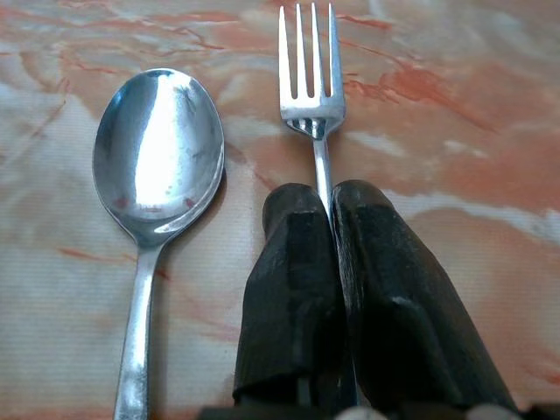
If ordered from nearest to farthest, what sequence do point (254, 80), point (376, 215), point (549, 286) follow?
point (376, 215)
point (549, 286)
point (254, 80)

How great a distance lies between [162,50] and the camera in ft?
0.523

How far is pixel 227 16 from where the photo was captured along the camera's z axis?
169 mm

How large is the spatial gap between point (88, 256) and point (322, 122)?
90mm

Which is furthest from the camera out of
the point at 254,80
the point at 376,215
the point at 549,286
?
the point at 254,80

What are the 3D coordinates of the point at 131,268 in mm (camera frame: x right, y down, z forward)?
(-45, 19, 108)

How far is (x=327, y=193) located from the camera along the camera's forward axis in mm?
118

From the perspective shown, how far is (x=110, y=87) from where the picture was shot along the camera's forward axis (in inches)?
5.77

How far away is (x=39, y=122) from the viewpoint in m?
0.132

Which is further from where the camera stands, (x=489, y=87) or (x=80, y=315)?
(x=489, y=87)

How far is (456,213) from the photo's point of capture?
116 millimetres

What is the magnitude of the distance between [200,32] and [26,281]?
125mm

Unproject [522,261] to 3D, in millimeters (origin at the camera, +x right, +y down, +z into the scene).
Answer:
(75, 17, 107)

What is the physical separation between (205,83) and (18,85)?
0.241 ft

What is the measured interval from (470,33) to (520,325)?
0.144 m

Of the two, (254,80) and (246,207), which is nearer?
(246,207)

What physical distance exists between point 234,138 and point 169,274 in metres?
0.051

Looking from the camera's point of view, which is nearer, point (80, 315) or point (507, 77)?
point (80, 315)

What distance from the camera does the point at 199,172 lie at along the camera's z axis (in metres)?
0.111

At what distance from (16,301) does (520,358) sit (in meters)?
0.135

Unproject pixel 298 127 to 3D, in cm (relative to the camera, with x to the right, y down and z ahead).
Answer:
(0.7, -2.9, 12.6)

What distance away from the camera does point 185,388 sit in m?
0.085

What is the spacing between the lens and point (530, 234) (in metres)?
0.112
